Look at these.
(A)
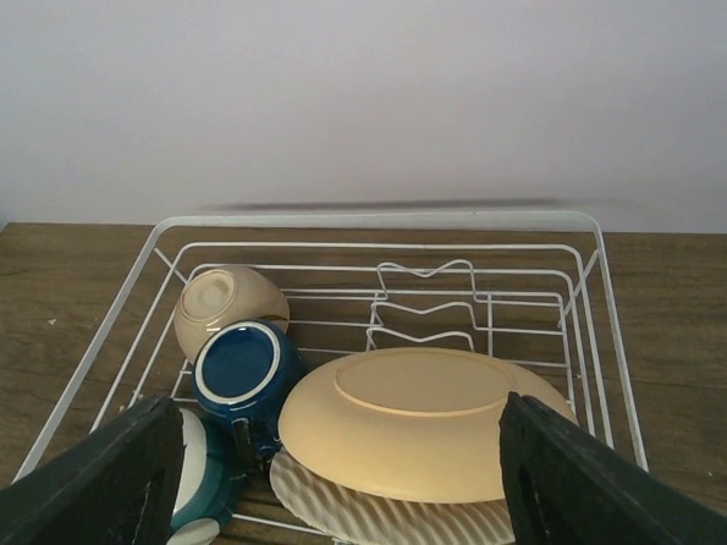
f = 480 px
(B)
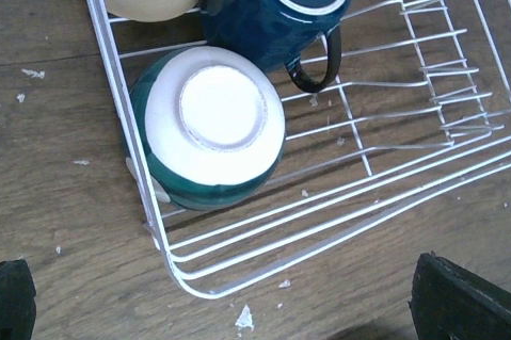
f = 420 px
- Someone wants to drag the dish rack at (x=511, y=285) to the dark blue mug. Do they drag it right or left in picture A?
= left
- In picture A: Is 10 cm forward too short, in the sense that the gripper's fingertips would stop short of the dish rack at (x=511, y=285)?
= Yes
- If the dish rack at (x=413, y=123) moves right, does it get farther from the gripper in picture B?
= Yes
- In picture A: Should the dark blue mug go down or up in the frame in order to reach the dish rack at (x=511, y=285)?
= up
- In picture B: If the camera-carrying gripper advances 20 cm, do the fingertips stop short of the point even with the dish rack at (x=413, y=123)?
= Yes
